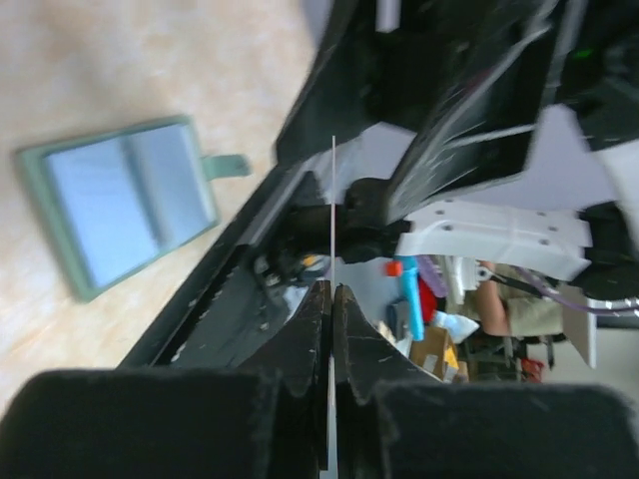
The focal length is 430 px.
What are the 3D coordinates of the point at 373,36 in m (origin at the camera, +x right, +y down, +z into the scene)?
(0.027, -0.101, 0.213)

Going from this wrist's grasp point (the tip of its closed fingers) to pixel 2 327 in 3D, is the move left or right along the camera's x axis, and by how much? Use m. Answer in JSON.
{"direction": "left", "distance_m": 0.187}

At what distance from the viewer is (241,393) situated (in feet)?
0.11

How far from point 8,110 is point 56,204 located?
60 mm

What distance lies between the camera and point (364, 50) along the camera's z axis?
21.4 centimetres

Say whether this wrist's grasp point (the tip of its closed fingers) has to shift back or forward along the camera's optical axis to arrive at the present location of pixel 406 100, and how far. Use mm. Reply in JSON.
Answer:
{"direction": "forward", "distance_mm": 79}

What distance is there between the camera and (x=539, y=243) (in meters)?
0.44

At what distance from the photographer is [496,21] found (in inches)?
6.15

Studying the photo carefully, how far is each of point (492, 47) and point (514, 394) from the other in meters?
0.16

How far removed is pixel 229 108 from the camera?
45.3cm

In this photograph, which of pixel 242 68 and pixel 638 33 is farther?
pixel 242 68

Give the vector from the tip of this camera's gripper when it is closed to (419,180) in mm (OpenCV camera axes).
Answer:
(35, -42, 16)

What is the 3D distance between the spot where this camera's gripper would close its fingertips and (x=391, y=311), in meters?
0.76

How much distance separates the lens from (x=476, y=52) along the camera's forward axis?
6.21 inches

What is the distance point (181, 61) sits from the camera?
0.39m

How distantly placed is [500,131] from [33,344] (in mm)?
288

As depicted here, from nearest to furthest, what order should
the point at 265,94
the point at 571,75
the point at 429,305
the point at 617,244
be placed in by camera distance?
the point at 571,75 < the point at 617,244 < the point at 265,94 < the point at 429,305

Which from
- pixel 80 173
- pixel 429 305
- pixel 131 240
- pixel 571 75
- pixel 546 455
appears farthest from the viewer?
pixel 429 305

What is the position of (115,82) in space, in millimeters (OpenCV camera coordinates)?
(-154, -119, 328)

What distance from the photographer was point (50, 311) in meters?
0.28

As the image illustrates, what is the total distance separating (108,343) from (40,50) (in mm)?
201

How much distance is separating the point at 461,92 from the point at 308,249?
36.9cm

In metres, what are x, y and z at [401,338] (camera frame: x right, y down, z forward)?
(0.176, 0.211, 0.912)

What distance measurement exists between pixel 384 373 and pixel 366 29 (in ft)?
0.60

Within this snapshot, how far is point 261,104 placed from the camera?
51.0 cm

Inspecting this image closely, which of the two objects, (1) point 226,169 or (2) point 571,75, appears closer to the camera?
(2) point 571,75

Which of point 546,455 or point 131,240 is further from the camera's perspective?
point 131,240
